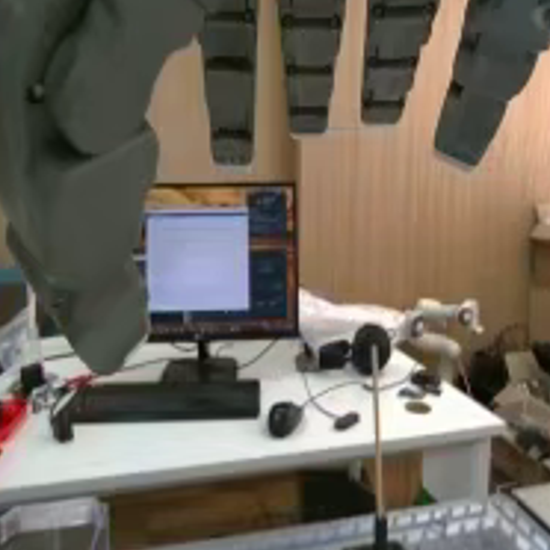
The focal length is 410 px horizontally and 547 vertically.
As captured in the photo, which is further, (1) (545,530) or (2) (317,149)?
(2) (317,149)

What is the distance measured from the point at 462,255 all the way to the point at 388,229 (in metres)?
0.50

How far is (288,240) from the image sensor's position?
84.2 centimetres

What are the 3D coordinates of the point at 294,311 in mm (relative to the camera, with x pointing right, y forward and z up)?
(40, 848, -58)

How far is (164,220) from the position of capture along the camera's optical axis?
83.3 cm

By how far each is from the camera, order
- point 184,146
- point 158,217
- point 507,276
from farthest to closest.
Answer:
point 507,276 > point 184,146 > point 158,217

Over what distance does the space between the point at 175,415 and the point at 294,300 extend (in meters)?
0.29

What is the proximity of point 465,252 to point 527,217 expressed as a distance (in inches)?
17.91

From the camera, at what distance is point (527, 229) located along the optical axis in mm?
2470

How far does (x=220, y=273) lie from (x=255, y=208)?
0.12m

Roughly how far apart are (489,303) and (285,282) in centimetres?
208.6

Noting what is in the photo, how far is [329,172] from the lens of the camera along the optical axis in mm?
2230

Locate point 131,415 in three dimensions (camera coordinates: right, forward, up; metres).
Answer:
(-0.246, 0.701, -0.181)

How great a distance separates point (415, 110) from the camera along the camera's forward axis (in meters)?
2.30

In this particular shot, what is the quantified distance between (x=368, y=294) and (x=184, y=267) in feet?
5.44

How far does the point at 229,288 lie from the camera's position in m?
0.84

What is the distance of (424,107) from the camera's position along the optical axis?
2.30 meters

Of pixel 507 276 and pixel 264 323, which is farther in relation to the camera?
pixel 507 276

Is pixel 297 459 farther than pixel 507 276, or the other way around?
pixel 507 276

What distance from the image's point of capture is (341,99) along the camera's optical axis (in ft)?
7.19

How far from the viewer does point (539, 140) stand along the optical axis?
7.998ft

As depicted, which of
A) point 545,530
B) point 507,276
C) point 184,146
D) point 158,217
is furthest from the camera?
point 507,276

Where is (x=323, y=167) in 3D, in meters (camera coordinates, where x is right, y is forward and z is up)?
(0.269, 2.221, 0.448)
